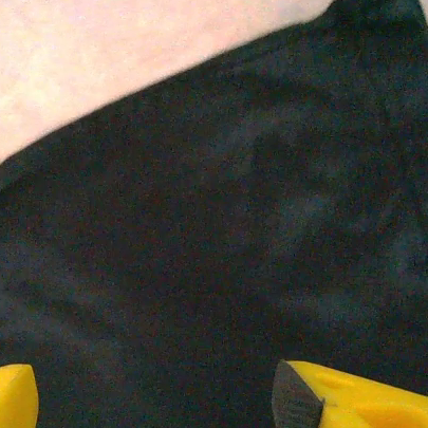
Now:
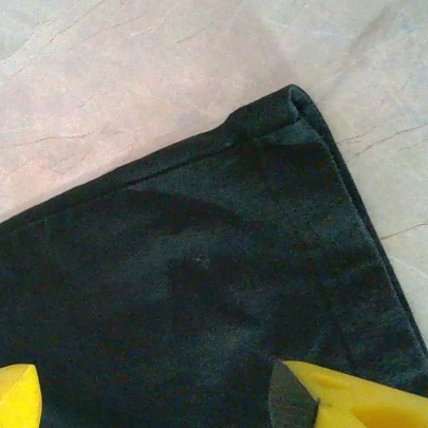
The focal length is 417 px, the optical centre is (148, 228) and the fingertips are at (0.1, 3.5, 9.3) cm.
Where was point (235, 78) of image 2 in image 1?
out of view
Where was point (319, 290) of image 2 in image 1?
[398, 154]
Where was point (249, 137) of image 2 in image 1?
[350, 17]
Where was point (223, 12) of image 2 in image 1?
out of view
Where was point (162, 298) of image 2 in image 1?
[243, 171]
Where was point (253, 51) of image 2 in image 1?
out of view
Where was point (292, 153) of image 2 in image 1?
[389, 29]
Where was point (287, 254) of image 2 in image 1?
[372, 124]
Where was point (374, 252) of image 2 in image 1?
out of view
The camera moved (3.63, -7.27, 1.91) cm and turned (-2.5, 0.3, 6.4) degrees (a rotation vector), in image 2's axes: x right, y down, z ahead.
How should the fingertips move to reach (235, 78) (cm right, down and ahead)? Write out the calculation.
Match in image 1: out of view, so can't triangulate
Depth ≈ 15.7 cm
Right of the camera = (x - centre x) · depth / focal length = (235 - 148) · 15.7 / 417 = 3.3 cm
Down from the camera = (y - centre y) · depth / focal length = (78 - 228) · 15.7 / 417 = -5.6 cm
Offset = (right, down, depth) - fingertips = (3.3, -5.6, 15.7) - (0.1, 3.5, 9.3) = (3.2, -9.1, 6.4) cm
Would closing now pinch that exact spot? no
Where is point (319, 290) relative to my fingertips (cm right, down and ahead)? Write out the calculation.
Match in image 1: (398, 154)
Lens distortion: small
Corrected for the turn = (398, 154) rotated by (2.5, -0.3, -6.4) degrees = (387, 108)
Parallax in y = 108 - 290 = -182 px
Pixels from centre = 108 - 228 = -120 px
Depth = (focal length · move down - pixels from centre · move ahead) / parallax = (417 · (-7.27) - (-120) · 1.91) / (-182) = (-3031.59 - (-229.2)) / (-182) = -2802.39 / (-182) = 15.4 cm
Right of the camera = (x - centre x) · depth / focal length = (319 - 148) · 15.4 / 417 = 6.3 cm
Down from the camera = (y - centre y) · depth / focal length = (290 - 228) · 15.4 / 417 = 2.3 cm
Offset = (right, down, depth) - fingertips = (6.3, 2.3, 15.4) - (0.1, 3.5, 9.3) = (6.2, -1.2, 6.1) cm
Would closing now pinch that exact spot? no
